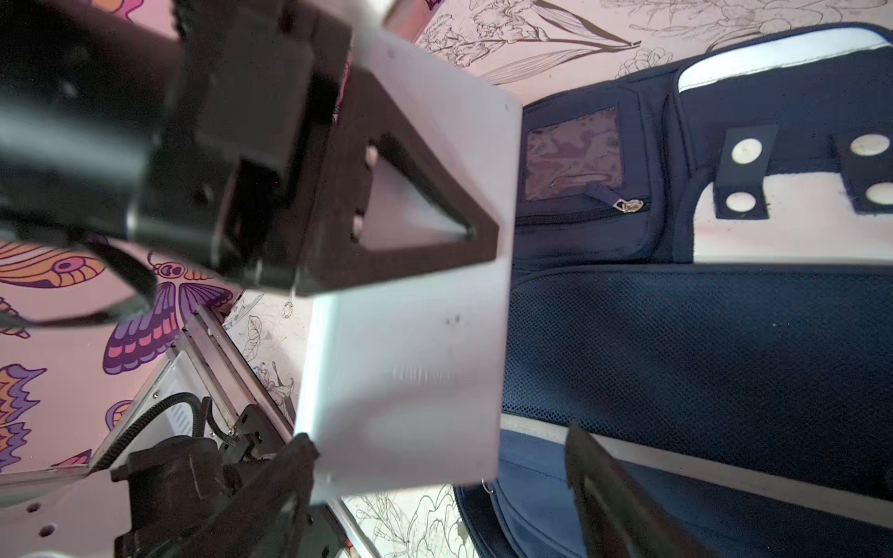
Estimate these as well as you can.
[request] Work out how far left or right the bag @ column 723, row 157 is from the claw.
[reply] Right by 19.0 centimeters
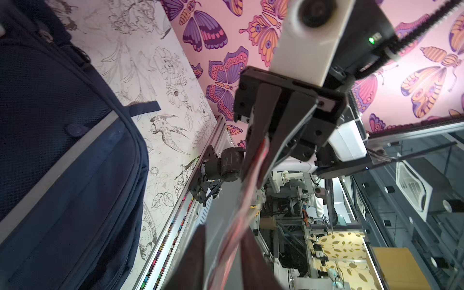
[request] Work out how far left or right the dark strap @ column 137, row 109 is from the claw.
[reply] Left by 18.8 centimeters
